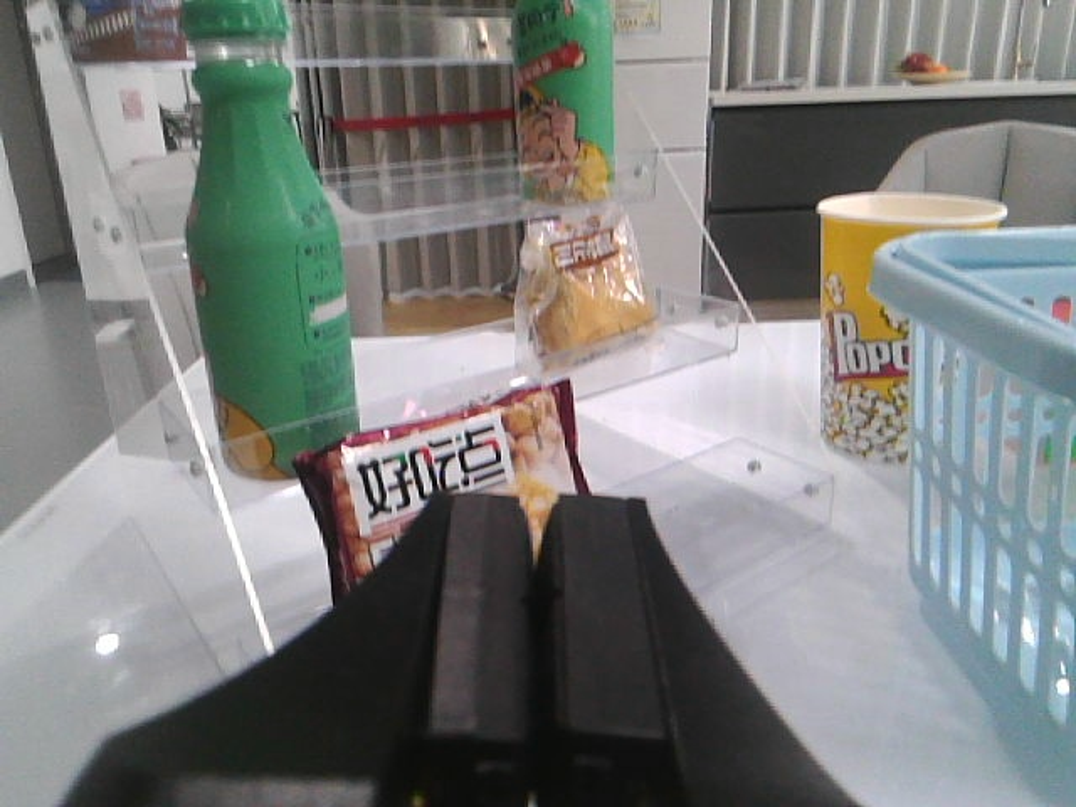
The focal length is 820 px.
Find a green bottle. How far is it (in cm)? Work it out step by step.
Location: (263, 234)
Opposite edges: (187, 246), (334, 223)
Apparent size = √((334 - 187)² + (246 - 223)²) = 149 px
Real size ≈ 6.2 cm
Distance from the camera = focal length × real size / apparent size = 820 × 6.2 / 149 = 34.1 cm
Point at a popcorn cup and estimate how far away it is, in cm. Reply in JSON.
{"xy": [865, 335], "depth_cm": 57.2}
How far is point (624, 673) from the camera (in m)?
0.08
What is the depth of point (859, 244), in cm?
55.0
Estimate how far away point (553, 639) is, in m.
0.08
